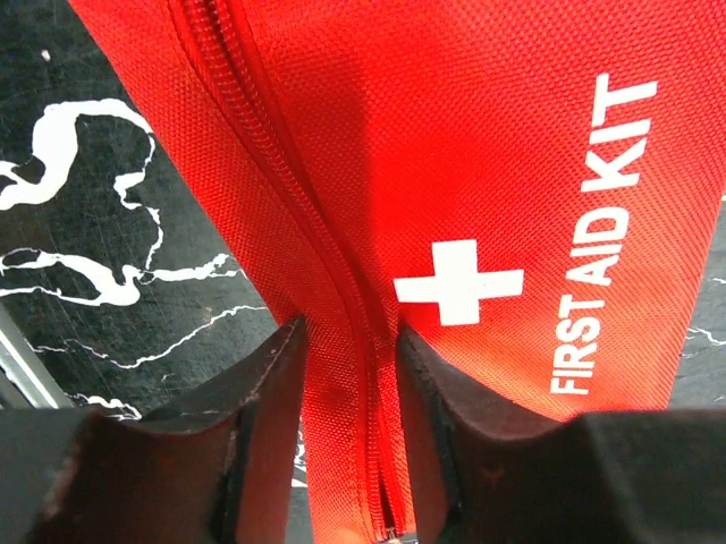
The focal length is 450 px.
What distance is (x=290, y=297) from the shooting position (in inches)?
5.40

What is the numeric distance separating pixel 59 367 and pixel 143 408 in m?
0.035

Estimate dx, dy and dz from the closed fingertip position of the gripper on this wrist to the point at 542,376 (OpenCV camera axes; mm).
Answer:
(66, 16, 1)

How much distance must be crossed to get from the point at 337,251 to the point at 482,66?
59 mm

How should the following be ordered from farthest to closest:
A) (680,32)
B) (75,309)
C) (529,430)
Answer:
(75,309) > (680,32) > (529,430)

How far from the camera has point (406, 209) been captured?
4.69 inches

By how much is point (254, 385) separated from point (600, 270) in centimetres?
10.0

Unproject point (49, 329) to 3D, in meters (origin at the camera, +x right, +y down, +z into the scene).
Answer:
(-0.110, 0.020, 0.158)

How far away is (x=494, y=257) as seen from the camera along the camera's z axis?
126mm

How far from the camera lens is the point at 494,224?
4.75 inches

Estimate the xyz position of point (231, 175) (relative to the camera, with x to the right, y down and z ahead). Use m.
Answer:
(-0.033, -0.027, 0.119)

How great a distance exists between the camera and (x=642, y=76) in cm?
9.9

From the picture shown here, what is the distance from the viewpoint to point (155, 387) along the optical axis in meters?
0.172

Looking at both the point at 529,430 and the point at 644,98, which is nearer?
the point at 529,430

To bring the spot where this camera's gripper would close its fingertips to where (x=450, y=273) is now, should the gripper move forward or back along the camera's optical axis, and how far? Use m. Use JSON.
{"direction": "back", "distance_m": 0.019}

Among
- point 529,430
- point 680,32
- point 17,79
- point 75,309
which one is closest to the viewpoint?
point 529,430

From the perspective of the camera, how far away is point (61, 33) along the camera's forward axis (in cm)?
10.9

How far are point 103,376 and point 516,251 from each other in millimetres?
156

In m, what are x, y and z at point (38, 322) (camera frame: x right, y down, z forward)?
(-0.113, 0.017, 0.157)

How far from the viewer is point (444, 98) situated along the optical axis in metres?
0.104

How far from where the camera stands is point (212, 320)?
0.502 ft

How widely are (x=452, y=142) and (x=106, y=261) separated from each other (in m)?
0.113

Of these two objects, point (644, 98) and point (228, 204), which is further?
point (228, 204)

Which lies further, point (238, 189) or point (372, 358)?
point (372, 358)

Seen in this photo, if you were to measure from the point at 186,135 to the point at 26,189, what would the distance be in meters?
0.057

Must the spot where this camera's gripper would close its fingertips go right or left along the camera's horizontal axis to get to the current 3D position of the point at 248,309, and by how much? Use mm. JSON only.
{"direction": "left", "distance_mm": 34}

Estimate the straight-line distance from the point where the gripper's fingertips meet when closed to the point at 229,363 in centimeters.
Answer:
4.8
